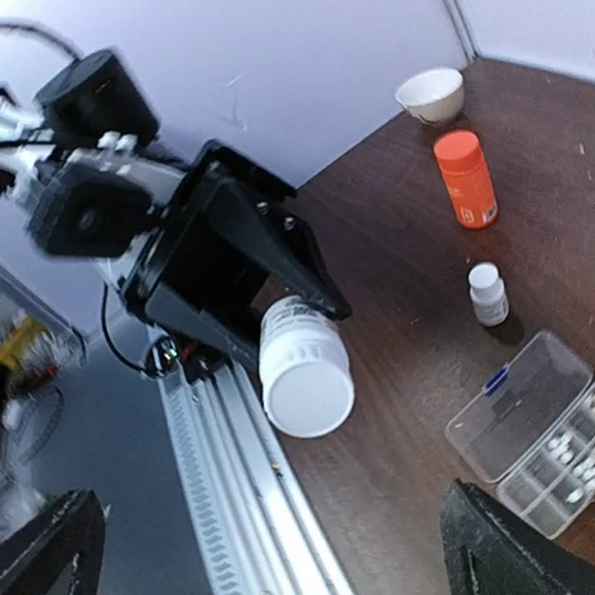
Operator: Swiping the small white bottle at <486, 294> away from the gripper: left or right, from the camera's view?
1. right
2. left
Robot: 1.
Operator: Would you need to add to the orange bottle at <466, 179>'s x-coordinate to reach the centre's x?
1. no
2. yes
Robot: 1.
